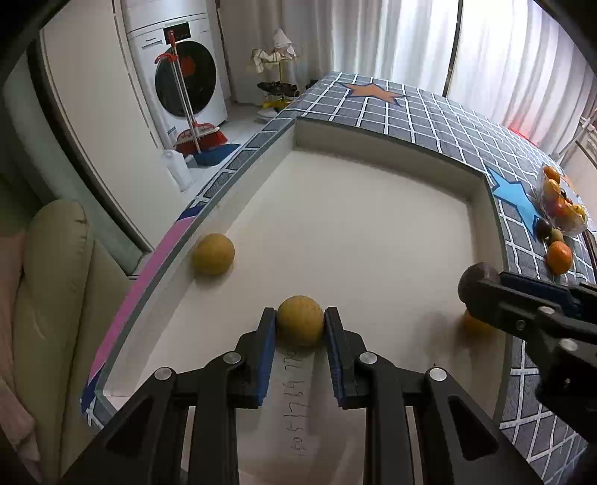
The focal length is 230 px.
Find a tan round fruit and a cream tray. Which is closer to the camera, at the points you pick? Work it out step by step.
Tan round fruit: pixel (300, 319), depth ~ 10.7 cm
Cream tray: pixel (373, 231), depth ~ 16.9 cm
Depths: 10.7 < 16.9
Closer to the camera: tan round fruit
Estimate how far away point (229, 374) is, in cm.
6.9
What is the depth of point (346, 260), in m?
0.15
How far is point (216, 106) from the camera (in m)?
1.23
